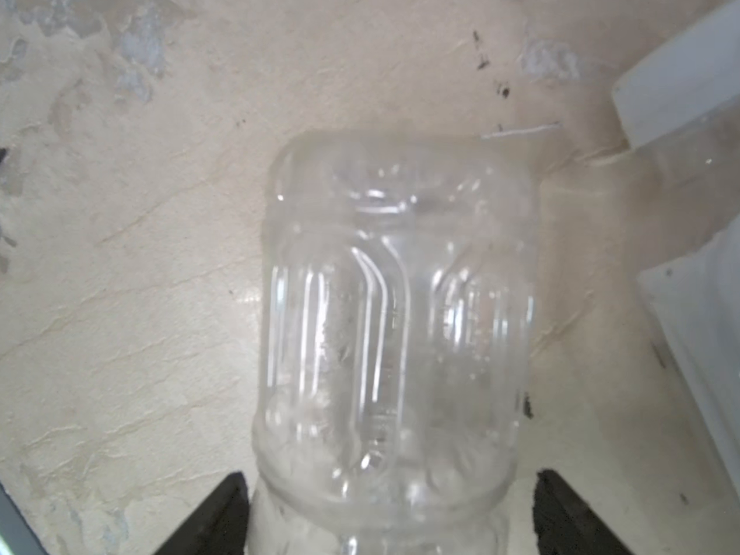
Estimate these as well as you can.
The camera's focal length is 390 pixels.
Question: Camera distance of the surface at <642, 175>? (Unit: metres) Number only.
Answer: 0.115

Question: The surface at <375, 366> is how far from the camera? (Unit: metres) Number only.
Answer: 0.125

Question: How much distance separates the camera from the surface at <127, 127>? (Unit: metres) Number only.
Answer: 0.143

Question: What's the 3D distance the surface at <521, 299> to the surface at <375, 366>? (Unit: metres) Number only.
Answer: 0.050

